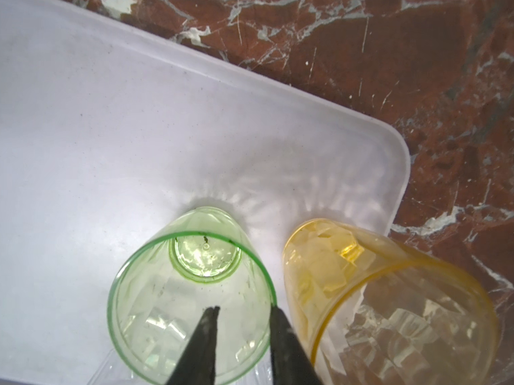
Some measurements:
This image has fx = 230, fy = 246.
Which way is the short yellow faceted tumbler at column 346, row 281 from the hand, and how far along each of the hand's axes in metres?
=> 0.043m to the right, 0.013m up and 0.006m forward to get there.
